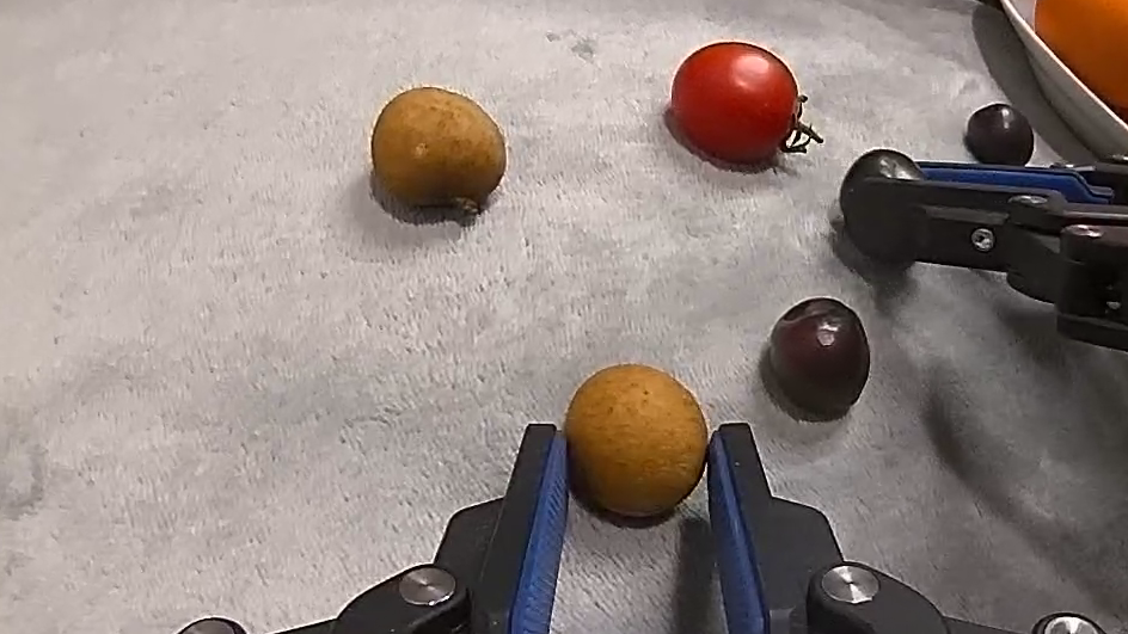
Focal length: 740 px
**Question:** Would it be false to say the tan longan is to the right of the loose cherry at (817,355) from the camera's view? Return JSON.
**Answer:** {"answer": "yes"}

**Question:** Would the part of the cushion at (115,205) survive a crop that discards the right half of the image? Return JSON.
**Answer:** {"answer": "yes"}

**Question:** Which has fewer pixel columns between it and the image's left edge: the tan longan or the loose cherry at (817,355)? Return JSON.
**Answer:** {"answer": "the tan longan"}

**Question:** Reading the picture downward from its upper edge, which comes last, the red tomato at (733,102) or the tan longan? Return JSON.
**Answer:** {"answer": "the tan longan"}

